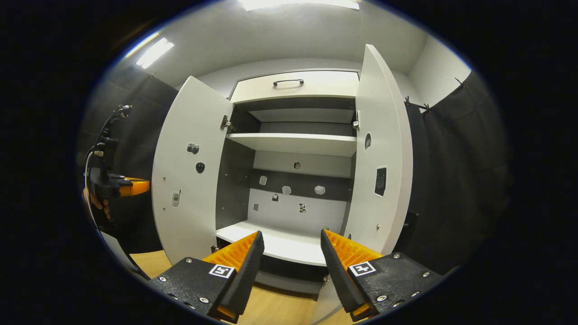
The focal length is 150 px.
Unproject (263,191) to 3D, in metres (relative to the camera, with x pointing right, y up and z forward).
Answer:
(-0.146, -0.157, 0.776)

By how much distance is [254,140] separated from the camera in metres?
0.543

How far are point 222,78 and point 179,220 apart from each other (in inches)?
94.97

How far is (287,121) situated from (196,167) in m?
0.506

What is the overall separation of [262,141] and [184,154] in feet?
0.975

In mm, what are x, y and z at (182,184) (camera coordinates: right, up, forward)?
(-355, -68, 376)

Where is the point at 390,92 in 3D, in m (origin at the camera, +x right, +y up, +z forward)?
(0.124, 0.103, 0.124)

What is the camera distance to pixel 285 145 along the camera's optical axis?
0.567 meters

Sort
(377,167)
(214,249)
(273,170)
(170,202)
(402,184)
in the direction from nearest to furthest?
(402,184)
(377,167)
(170,202)
(214,249)
(273,170)

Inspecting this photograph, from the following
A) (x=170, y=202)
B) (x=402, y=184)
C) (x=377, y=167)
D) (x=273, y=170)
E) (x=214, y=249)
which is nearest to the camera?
(x=402, y=184)

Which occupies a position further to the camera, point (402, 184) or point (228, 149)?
point (228, 149)

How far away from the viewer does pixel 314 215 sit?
0.686 m

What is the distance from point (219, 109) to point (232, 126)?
4.28 inches

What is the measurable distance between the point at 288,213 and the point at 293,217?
0.040 meters

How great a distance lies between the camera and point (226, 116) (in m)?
0.513

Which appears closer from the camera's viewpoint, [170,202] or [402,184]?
[402,184]

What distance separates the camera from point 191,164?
0.407 m

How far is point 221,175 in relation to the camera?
0.567 meters

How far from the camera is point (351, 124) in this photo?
62.3 cm

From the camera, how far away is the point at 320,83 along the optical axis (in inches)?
17.68

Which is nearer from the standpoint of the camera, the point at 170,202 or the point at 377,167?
the point at 377,167

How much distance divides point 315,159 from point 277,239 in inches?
18.81

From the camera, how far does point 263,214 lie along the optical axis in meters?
0.762
